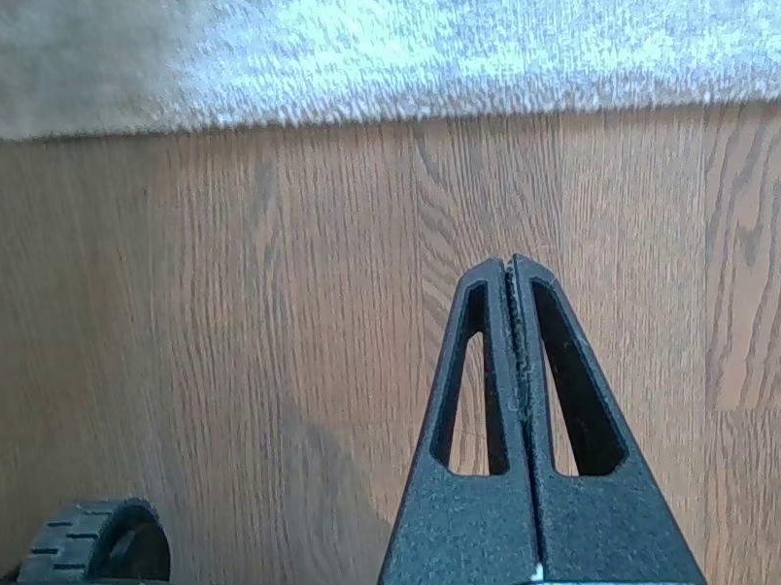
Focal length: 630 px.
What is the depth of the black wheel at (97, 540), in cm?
49.8
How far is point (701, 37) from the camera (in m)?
0.517
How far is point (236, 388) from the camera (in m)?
0.574
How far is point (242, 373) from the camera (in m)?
0.572
